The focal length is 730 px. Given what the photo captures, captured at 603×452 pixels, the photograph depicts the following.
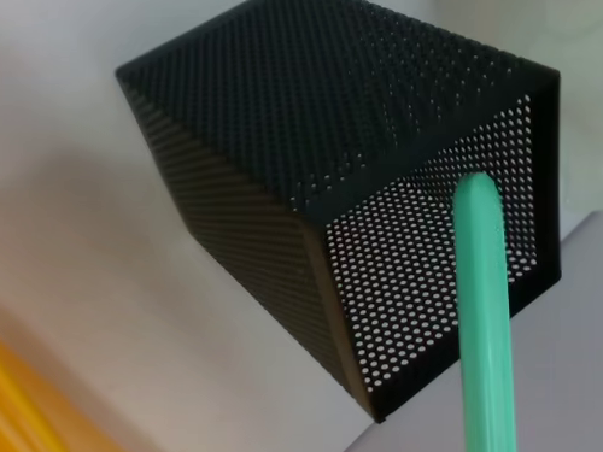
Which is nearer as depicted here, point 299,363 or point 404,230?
point 404,230

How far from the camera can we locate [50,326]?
0.815ft

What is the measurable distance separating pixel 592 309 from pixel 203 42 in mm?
266

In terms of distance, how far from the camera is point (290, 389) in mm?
337

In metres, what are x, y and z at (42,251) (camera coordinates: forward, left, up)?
(0.235, 0.082, -0.008)

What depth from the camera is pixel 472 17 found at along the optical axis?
29.7 centimetres

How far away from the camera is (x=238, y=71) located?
0.203 meters

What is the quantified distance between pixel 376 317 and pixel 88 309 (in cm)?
10.5

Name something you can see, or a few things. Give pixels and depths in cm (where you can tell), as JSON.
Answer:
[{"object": "stick", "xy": [485, 321]}, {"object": "holder", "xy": [277, 200], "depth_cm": 15.7}]

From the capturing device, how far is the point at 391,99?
0.570 ft

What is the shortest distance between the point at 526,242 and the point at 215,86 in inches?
3.88

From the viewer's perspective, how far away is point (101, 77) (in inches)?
8.68

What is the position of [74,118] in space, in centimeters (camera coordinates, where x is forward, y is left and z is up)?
(22.1, 6.8, 3.2)

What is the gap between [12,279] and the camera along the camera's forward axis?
0.765 ft

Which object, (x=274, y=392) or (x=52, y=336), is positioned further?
(x=274, y=392)

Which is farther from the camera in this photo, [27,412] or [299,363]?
[299,363]

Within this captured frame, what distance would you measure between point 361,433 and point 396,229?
0.616 feet

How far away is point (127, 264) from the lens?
25.5 centimetres
